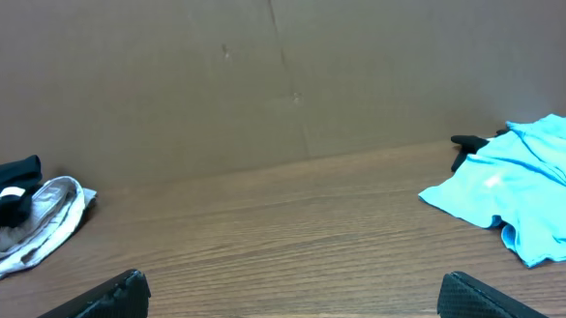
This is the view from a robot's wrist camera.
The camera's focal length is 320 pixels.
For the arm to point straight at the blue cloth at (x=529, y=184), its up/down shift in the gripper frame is 9.9 centimeters down.
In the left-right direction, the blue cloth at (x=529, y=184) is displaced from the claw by 28.7 centimeters to the right.
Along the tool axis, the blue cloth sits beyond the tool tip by 27.0 centimeters.
